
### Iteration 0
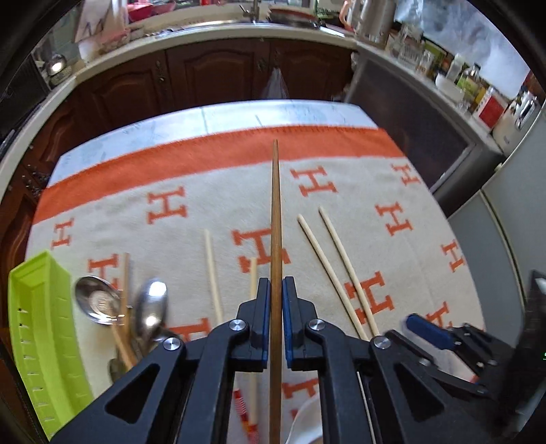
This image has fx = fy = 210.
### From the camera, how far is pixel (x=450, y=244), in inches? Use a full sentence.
Pixel (x=450, y=244) is at a depth of 9.1 inches.

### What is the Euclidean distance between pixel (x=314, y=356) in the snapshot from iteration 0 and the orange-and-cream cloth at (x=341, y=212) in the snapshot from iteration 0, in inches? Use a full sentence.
The real-world distance between pixel (x=314, y=356) in the snapshot from iteration 0 and the orange-and-cream cloth at (x=341, y=212) in the snapshot from iteration 0 is approximately 7.5 inches.

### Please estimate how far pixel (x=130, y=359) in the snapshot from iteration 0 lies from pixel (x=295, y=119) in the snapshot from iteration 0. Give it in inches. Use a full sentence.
Pixel (x=130, y=359) in the snapshot from iteration 0 and pixel (x=295, y=119) in the snapshot from iteration 0 sit about 15.5 inches from each other.


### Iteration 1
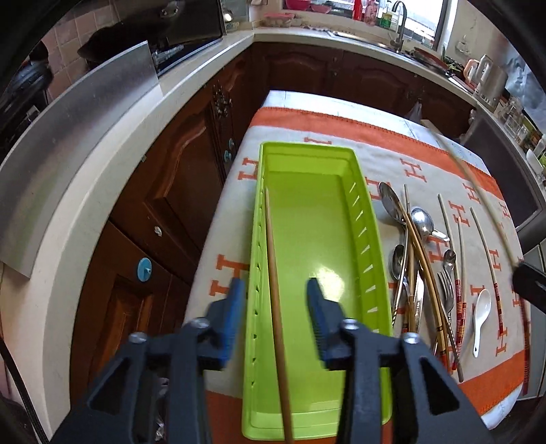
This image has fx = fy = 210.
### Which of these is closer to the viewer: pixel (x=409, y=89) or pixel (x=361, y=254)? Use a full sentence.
Of pixel (x=361, y=254) and pixel (x=409, y=89), the one nearer the lens is pixel (x=361, y=254).

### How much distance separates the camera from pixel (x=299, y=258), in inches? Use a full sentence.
The depth of pixel (x=299, y=258) is 8.6 inches.


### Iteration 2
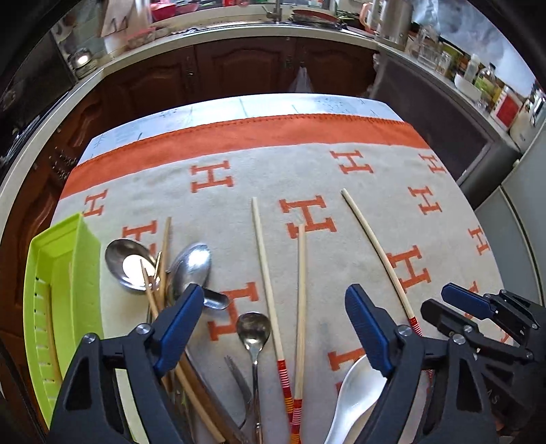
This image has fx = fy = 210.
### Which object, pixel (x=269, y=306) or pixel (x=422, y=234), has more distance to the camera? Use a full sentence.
As for pixel (x=269, y=306) and pixel (x=422, y=234), the farther away is pixel (x=422, y=234).

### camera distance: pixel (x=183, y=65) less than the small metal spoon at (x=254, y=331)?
no

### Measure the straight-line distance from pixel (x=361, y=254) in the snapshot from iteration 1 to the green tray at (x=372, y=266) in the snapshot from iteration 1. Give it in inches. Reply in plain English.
Straight-line distance, pixel (x=361, y=254) in the snapshot from iteration 1 to the green tray at (x=372, y=266) in the snapshot from iteration 1: 1.0 inches.


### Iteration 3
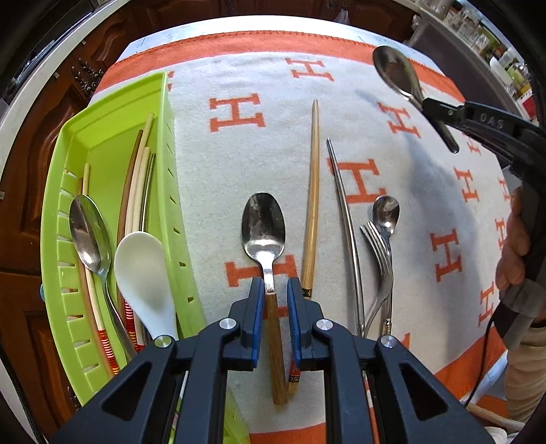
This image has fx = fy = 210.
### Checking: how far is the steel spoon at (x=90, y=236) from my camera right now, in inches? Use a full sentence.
The steel spoon at (x=90, y=236) appears at a camera distance of 4.3 inches.

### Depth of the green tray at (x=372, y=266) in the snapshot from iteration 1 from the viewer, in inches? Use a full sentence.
Measured from the camera, the green tray at (x=372, y=266) in the snapshot from iteration 1 is 7.1 inches away.

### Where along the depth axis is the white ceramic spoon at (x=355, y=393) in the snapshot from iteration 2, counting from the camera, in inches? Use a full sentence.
The estimated depth of the white ceramic spoon at (x=355, y=393) in the snapshot from iteration 2 from the camera is 4.8 inches.


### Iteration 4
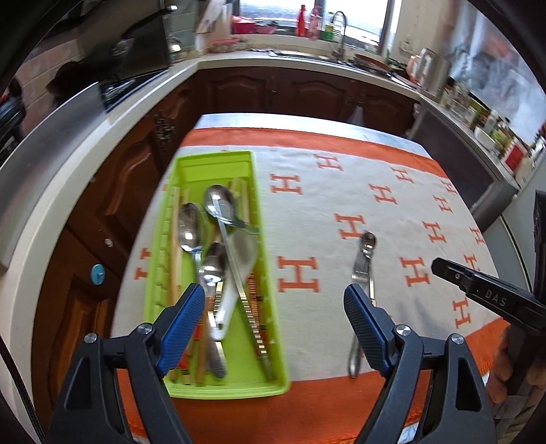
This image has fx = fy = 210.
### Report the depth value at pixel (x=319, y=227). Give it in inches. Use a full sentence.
Pixel (x=319, y=227) lies at roughly 11.0 inches from the camera.

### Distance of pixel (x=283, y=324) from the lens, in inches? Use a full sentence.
Pixel (x=283, y=324) appears at a camera distance of 8.0 inches.

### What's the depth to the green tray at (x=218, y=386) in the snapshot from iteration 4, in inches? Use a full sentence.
The green tray at (x=218, y=386) in the snapshot from iteration 4 appears at a camera distance of 6.1 inches.

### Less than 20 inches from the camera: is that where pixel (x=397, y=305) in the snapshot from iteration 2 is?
yes

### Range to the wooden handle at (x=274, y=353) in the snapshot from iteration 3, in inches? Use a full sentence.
From the lens, the wooden handle at (x=274, y=353) in the snapshot from iteration 3 is about 4.7 inches away.

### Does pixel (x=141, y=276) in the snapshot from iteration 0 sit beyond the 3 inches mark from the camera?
yes

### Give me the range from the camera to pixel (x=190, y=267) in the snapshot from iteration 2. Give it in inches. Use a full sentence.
The picture puts pixel (x=190, y=267) in the snapshot from iteration 2 at a depth of 6.6 inches.

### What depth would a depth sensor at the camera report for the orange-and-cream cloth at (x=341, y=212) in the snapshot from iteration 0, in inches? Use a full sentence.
Seen from the camera, the orange-and-cream cloth at (x=341, y=212) in the snapshot from iteration 0 lies at a depth of 9.1 inches.

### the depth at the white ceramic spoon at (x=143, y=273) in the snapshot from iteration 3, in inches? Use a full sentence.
The white ceramic spoon at (x=143, y=273) in the snapshot from iteration 3 is at a depth of 4.3 inches.

